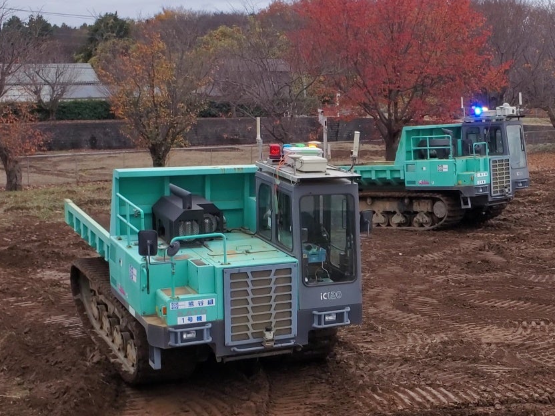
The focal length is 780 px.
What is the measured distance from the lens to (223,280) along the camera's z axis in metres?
7.66

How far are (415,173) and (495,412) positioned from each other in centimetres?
1209

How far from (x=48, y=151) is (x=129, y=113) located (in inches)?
687

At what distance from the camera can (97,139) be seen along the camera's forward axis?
1789 inches

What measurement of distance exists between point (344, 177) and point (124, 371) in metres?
3.18

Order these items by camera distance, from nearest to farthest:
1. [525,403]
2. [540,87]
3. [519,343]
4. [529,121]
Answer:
[525,403] < [519,343] < [540,87] < [529,121]

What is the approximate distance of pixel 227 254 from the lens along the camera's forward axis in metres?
8.24

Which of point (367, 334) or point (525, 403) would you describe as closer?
point (525, 403)

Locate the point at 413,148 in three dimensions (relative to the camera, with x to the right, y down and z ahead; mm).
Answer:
(3454, -1520, 19717)

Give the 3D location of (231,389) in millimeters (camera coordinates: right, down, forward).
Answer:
(-493, 1941, 8455)

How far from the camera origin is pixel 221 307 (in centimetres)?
773

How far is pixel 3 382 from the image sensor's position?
8914 mm

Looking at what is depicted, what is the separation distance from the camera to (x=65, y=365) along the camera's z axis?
928 cm

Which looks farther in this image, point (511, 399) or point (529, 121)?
point (529, 121)

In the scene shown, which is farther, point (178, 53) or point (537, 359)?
point (178, 53)

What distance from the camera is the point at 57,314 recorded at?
11704 millimetres

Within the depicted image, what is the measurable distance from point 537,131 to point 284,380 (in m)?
37.5

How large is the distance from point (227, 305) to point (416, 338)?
3547mm

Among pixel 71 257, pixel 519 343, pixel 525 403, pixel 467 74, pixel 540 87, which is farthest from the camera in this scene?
pixel 540 87

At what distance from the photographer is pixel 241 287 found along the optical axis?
306 inches

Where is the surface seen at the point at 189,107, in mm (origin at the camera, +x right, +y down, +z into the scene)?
(-3160, -3606, 28335)

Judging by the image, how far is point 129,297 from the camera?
8419mm

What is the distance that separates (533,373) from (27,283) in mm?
8676
